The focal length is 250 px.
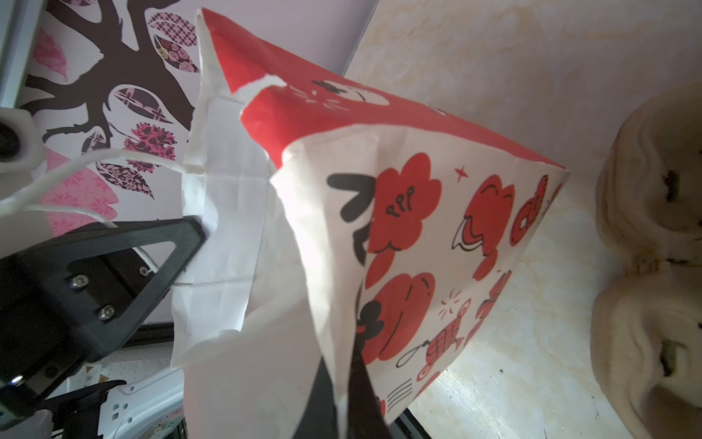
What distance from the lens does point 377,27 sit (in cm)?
53.3

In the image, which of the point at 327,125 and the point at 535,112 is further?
the point at 535,112

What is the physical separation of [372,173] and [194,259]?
0.139 metres

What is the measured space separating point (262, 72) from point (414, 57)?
464mm

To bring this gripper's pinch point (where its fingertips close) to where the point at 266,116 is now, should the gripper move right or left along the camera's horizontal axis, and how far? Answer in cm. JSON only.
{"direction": "left", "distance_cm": 2.0}

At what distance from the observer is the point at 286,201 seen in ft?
0.204

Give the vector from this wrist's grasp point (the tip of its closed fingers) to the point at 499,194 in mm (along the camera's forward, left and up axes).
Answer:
(35, -83, 59)

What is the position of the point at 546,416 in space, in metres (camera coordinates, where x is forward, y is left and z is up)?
(0.247, -0.205, -0.192)

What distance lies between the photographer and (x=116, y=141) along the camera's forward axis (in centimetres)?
41.7

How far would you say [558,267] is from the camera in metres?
0.265

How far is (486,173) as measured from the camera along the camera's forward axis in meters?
0.113

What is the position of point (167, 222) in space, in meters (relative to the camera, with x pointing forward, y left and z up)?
(0.147, 0.104, -0.006)

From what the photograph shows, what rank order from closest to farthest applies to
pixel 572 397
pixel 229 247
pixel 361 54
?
pixel 229 247, pixel 572 397, pixel 361 54

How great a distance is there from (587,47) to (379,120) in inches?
15.42

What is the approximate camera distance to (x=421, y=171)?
85 millimetres

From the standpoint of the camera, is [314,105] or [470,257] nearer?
[314,105]

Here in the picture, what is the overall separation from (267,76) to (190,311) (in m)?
0.151

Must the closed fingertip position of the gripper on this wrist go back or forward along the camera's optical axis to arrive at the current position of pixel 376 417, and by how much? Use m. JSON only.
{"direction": "back", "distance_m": 0.035}

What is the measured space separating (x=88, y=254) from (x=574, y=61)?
491 millimetres

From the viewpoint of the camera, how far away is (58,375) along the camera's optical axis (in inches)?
5.01

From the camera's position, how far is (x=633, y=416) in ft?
0.456

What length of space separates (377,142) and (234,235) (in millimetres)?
128

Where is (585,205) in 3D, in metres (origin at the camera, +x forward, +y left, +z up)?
(0.263, -0.261, 0.005)

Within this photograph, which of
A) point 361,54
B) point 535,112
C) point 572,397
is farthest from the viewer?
point 361,54

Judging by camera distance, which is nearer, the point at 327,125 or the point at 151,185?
the point at 327,125

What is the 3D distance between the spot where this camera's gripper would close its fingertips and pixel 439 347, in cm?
10.2

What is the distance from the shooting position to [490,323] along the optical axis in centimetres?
29.1
